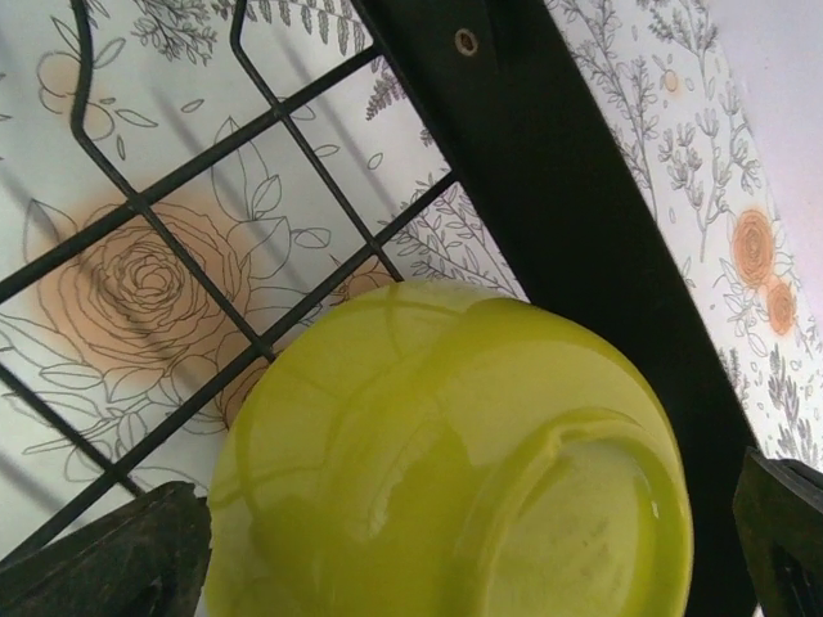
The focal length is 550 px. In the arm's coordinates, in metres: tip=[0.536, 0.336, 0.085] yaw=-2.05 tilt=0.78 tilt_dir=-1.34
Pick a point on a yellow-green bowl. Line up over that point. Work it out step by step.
Yellow-green bowl: at (450, 472)
Spot straight below the gripper: (470, 509)
Offset right in the image ≈ -0.009 m
Offset up in the image ≈ 0.009 m
Image right, in the arm's axes = (cos(yaw), sin(yaw)) = (cos(-2.05), sin(-2.05)) = (-0.461, -0.887)
Image up, in the arm's axes = (-sin(yaw), cos(yaw)) = (0.887, -0.461)
Move = offset right · image right + offset up · image up = -0.009 · (-0.461, -0.887) + 0.009 · (0.887, -0.461) = (0.012, 0.004) m
Target = tip + move = (0.536, 0.336) + (0.012, 0.004) = (0.548, 0.340) m
Length of the move = √(0.012² + 0.004²) = 0.013 m
Lined up already (within 0.02 m)? 0.013 < 0.02, so yes
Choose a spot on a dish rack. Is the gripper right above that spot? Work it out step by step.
Dish rack: at (477, 54)
Spot straight below the gripper: (470, 509)
Offset right in the image ≈ 0.015 m
Offset up in the image ≈ 0.091 m
Image right, in the arm's axes = (cos(yaw), sin(yaw)) = (cos(-2.05), sin(-2.05)) = (-0.461, -0.887)
Image up, in the arm's axes = (-sin(yaw), cos(yaw)) = (0.887, -0.461)
Move = offset right · image right + offset up · image up = 0.015 · (-0.461, -0.887) + 0.091 · (0.887, -0.461) = (0.074, -0.055) m
Target = tip + move = (0.536, 0.336) + (0.074, -0.055) = (0.610, 0.281) m
Length of the move = √(0.074² + (-0.055)²) = 0.092 m
Lined up (within 0.02 m)? 0.092 ≥ 0.02, so no
